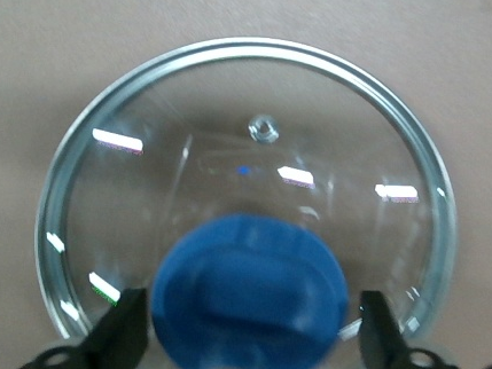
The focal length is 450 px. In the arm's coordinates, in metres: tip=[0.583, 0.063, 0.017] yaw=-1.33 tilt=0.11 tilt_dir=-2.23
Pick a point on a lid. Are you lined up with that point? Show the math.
Lid: at (247, 179)
Where the gripper would land: (254, 305)
Offset right in the picture ≈ -0.002 m
Offset up in the picture ≈ 0.043 m
Picture right, in the arm's axes = (cos(yaw), sin(yaw)) = (cos(-1.33), sin(-1.33)) = (0.238, -0.971)
Picture up, in the arm's axes = (-sin(yaw), cos(yaw)) = (0.971, 0.238)
Move = offset right × picture right + offset up × picture up = -0.002 × (0.238, -0.971) + 0.043 × (0.971, 0.238) = (0.041, 0.012) m
Goal = tip + move = (0.583, 0.063) + (0.041, 0.012) = (0.624, 0.075) m
Length of the move = √(0.041² + 0.012²) = 0.043 m
Lined up (within 0.02 m)? 0.043 ≥ 0.02, so no
